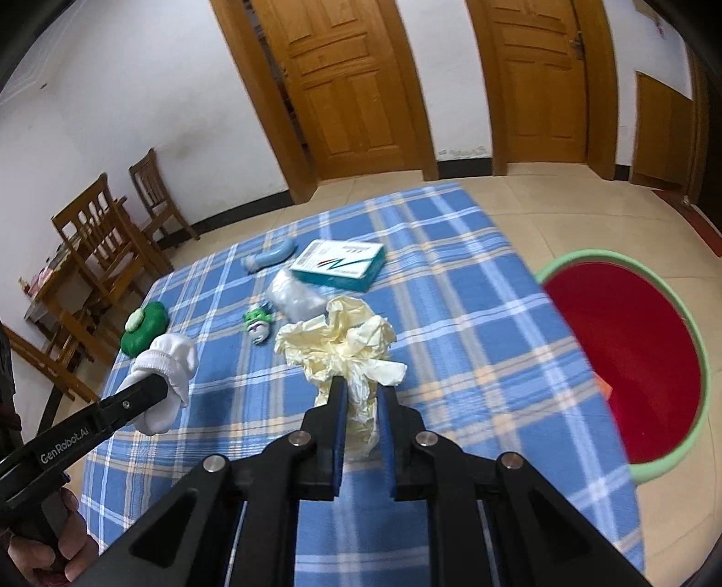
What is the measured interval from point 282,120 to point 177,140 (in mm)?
800

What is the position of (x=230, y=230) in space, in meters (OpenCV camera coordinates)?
(-0.993, -0.495, 1.953)

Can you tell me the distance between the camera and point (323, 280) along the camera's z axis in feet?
0.89

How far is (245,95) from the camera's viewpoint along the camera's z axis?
1.30m

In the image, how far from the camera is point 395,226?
321 mm

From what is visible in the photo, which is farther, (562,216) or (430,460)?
(562,216)

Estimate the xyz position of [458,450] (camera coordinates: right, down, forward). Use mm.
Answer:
(28, 44, 68)

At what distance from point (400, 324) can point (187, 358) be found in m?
0.17

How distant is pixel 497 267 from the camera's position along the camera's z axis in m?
0.23

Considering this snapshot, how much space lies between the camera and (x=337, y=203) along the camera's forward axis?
1712 mm

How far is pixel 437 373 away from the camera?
0.18 metres

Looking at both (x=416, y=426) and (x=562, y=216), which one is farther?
(x=562, y=216)

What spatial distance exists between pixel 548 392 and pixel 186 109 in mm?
2199

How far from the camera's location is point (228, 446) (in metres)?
0.18

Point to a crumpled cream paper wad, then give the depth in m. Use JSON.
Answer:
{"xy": [344, 343], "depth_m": 0.135}

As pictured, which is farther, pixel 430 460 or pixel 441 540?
pixel 430 460

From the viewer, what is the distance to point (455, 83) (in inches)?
45.58

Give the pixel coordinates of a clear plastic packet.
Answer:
[294, 297]

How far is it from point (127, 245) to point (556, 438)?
5.755 ft
